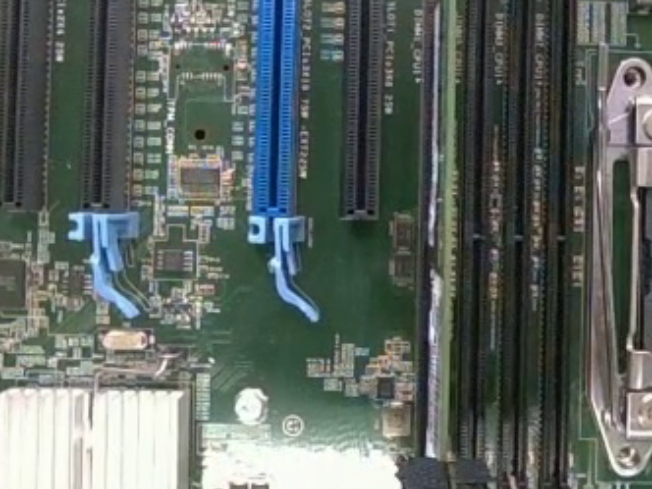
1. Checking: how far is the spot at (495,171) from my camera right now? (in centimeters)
18.8 cm from the camera.
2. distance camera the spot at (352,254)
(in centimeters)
19.3 cm or so.
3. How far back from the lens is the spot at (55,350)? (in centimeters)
Approximately 19.9 cm.
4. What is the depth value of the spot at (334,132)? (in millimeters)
That's 192 mm.
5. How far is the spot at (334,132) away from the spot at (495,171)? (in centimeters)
4.1 cm or so.
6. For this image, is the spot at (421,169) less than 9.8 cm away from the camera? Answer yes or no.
no
